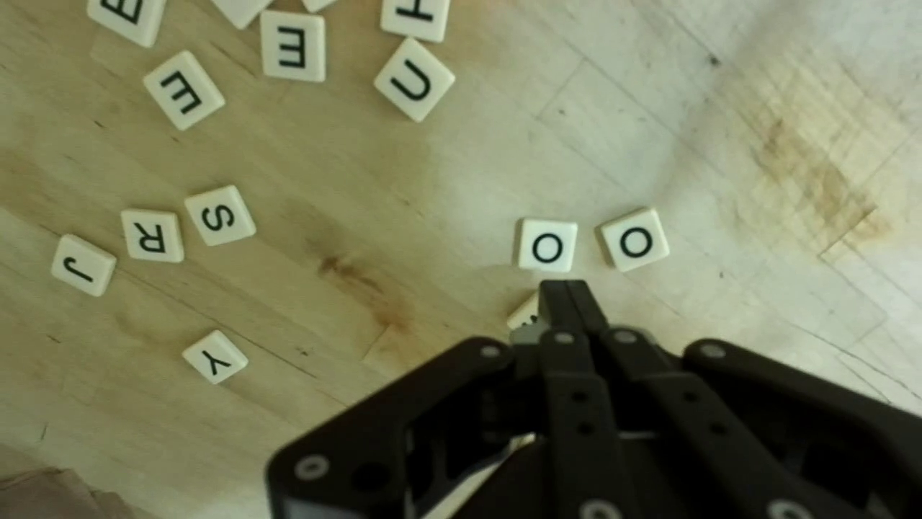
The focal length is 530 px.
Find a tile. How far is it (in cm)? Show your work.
Location: (414, 80)
Edges: (389, 59), (438, 100)
Size in the image = √((438 - 389)² + (100 - 59)²) = 64 px
Actual size ≈ 1.9 cm
Distance from the camera = focal length × actual size / size in the image = 530 × 1.9 / 64 = 15.7 cm
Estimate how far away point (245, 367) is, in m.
0.218
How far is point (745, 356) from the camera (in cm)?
11.8
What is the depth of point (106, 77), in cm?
16.9
